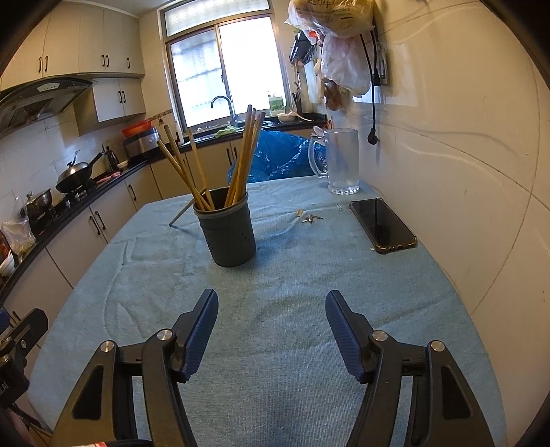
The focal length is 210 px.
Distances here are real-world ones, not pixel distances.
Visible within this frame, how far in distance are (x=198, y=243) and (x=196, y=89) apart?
2097mm

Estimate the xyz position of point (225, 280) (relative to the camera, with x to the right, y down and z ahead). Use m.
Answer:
(-0.067, 0.062, 0.299)

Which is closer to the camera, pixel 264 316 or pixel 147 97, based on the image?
pixel 264 316

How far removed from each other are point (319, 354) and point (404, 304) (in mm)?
123

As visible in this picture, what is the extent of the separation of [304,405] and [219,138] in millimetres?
1559

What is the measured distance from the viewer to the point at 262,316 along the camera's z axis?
0.24 meters

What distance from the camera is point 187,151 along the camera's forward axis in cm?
142.9

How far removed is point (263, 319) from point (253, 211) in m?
0.27

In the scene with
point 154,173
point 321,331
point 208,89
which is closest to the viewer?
point 321,331

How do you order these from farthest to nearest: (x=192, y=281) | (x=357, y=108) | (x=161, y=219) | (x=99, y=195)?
(x=99, y=195), (x=357, y=108), (x=161, y=219), (x=192, y=281)

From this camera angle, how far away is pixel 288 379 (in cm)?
16.9

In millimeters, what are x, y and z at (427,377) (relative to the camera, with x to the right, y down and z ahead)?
(55, 49, 46)

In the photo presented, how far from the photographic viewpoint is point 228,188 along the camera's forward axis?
30.5 cm

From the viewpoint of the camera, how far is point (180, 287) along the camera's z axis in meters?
0.29

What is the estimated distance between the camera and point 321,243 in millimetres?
337

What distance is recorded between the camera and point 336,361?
0.18 meters

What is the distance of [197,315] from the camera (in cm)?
8.5

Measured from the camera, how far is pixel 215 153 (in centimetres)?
143.5

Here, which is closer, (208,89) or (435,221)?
(435,221)

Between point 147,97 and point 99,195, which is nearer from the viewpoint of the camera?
point 99,195

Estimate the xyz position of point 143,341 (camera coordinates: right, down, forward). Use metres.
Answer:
(-0.168, 0.136, 0.216)

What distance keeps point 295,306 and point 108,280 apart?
0.36 meters

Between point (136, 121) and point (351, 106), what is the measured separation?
213.9 centimetres
